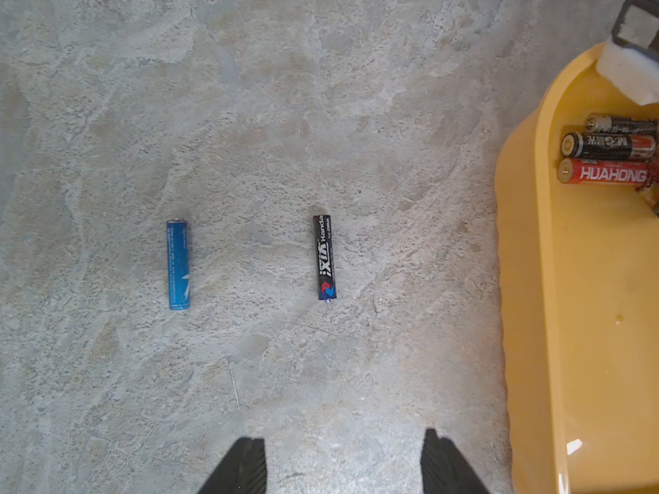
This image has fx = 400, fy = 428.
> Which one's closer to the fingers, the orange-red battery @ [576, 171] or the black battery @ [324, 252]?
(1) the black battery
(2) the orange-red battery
1
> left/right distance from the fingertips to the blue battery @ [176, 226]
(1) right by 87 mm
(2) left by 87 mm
2
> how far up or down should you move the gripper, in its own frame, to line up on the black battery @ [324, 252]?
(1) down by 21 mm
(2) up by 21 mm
1
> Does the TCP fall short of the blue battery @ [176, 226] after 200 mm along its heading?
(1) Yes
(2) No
2
